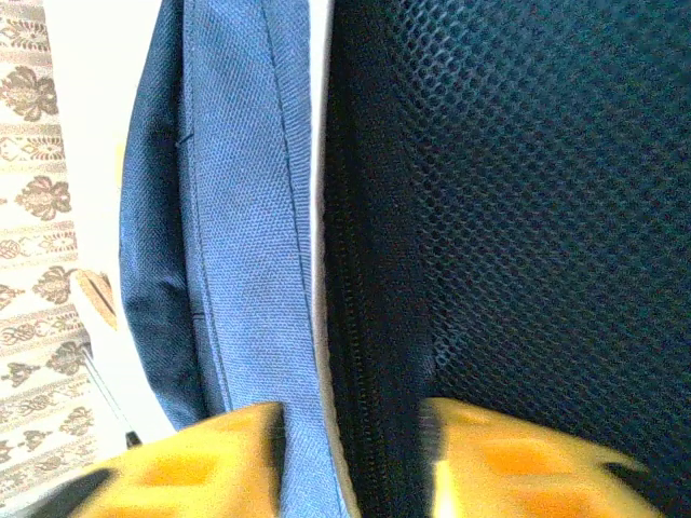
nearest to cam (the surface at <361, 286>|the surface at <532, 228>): the surface at <532, 228>
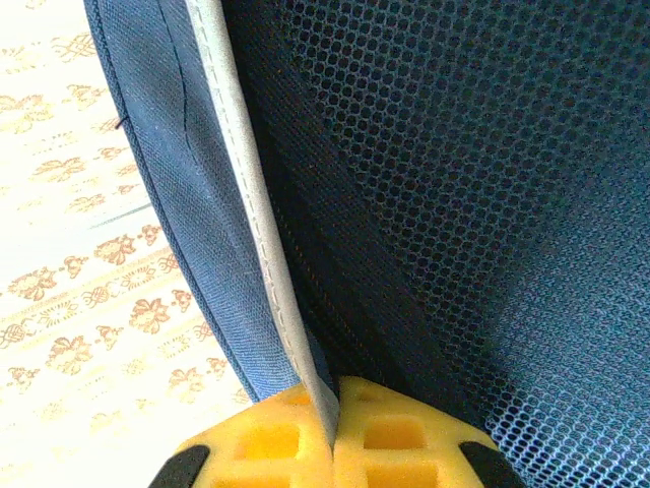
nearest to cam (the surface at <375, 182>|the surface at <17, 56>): the surface at <375, 182>
